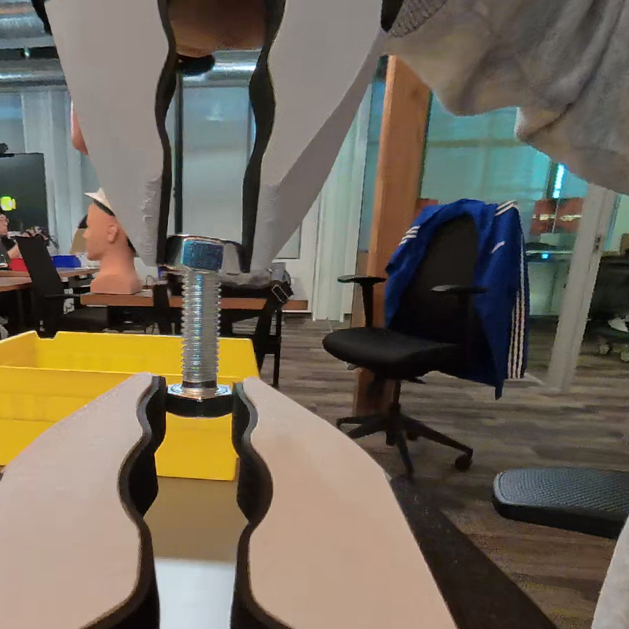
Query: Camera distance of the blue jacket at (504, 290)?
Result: 2.345 m.
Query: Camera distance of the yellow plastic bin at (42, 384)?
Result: 0.441 m.
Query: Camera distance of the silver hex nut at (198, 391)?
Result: 0.129 m.
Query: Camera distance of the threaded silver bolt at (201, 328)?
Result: 0.129 m.
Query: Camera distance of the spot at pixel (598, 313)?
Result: 5.356 m.
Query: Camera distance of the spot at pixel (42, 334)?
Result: 3.058 m.
